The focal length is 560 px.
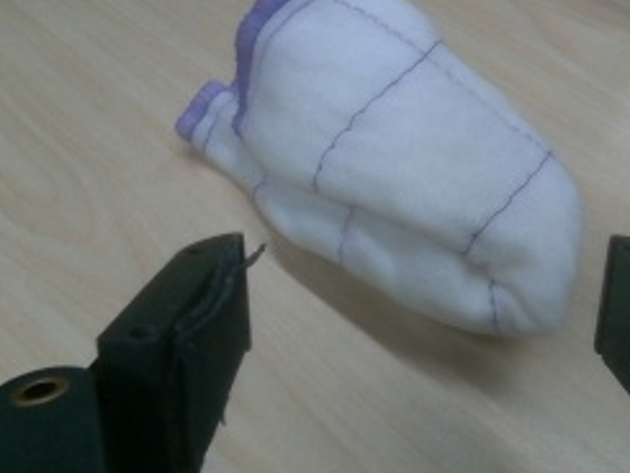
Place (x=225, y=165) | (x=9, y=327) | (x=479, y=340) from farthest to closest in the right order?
(x=225, y=165), (x=9, y=327), (x=479, y=340)

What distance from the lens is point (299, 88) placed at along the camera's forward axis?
15.2 cm

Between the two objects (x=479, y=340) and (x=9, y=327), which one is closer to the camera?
(x=479, y=340)

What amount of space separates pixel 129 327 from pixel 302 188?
0.305ft

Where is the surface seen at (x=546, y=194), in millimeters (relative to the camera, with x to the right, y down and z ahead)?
(57, -10, 133)

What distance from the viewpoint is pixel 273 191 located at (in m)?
0.172

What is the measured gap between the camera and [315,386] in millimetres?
151

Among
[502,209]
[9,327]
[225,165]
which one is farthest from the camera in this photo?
[225,165]

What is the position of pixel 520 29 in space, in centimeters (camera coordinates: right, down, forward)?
(8.3, -8.4, 21.8)

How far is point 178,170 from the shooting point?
19.9 cm

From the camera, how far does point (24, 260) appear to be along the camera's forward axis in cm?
18.7

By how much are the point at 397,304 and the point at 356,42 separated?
0.243 ft

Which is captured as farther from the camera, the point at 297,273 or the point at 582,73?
the point at 582,73

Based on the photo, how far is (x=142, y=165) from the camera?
0.203 metres

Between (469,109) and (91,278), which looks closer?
(469,109)

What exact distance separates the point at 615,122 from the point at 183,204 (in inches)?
5.95

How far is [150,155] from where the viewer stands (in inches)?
8.06

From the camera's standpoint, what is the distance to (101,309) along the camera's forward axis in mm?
173

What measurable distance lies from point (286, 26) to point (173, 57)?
0.094m

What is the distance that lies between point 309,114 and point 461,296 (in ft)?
0.205

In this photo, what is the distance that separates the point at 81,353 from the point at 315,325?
0.067m

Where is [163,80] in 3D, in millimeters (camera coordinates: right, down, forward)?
(-59, -61, 227)

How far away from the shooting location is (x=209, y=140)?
0.200 m
